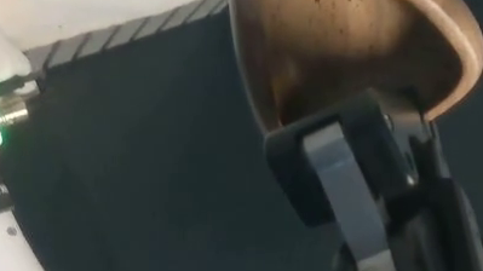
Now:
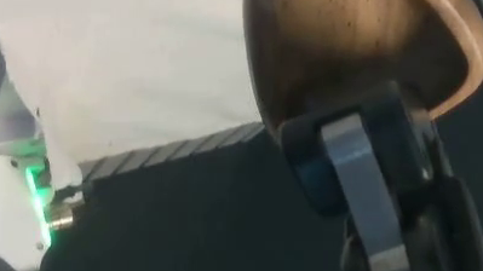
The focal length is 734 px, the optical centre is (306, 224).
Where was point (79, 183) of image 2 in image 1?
[28, 72]
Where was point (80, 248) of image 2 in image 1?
[48, 140]
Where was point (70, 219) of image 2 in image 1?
[24, 112]
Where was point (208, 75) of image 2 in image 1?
out of view
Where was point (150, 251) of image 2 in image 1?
[122, 138]
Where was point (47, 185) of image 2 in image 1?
out of view
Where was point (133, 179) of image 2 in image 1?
[96, 63]
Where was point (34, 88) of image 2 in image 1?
out of view
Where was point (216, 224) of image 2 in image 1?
[189, 106]
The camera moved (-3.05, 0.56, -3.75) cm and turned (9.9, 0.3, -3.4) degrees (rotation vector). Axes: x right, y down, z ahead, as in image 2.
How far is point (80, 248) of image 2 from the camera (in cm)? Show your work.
Match in image 1: (48, 140)
Lens distortion: small
Without the rotation = (48, 140) rotated by (-9.9, -0.3, 3.4) degrees = (47, 252)
Parallax in x = 47 - 80 = -33 px
Pixels from centre = 47 - 306 = -259 px
Depth = (focal length * move right - pixels from centre * move ahead) / parallax = (734 * (-3.05) - (-259) * (-3.75)) / (-33) = (-2238.7 - 971.25) / (-33) = -3209.95 / (-33) = 97.3 cm
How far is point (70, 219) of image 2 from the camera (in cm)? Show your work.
Match in image 1: (24, 112)
Lens distortion: small
Without the rotation = (24, 112) rotated by (-9.9, -0.3, 3.4) degrees = (27, 223)
Parallax in x = 27 - 70 = -43 px
Pixels from centre = 27 - 306 = -279 px
Depth = (focal length * move right - pixels from centre * move ahead) / parallax = (734 * (-3.05) - (-279) * (-3.75)) / (-43) = (-2238.7 - 1046.25) / (-43) = -3284.95 / (-43) = 76.4 cm
